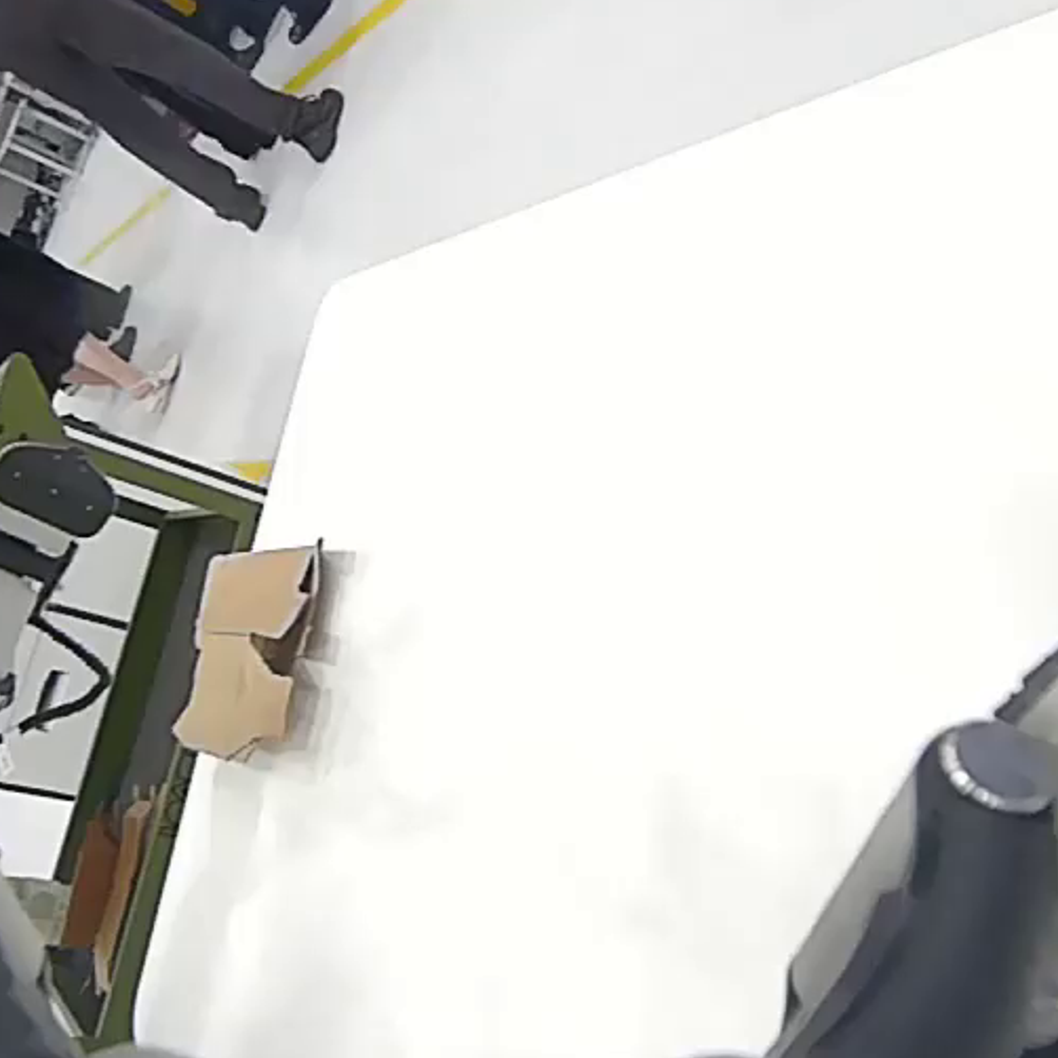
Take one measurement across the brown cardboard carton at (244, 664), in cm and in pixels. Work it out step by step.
True size ≈ 13.5 cm
Edges: (226, 755), (268, 553)
Size in the image = √((268 - 226)² + (755 - 553)²) = 206 px
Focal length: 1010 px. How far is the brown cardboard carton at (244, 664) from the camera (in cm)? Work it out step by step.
Depth = focal length · true size / size in the image = 1010 · 13.5 / 206 = 66.2 cm
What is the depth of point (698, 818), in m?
0.377
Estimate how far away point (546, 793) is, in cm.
45.1
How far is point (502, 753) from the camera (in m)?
0.483
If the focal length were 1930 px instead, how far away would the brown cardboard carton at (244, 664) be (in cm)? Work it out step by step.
Depth = focal length · true size / size in the image = 1930 · 13.5 / 206 = 126.5 cm
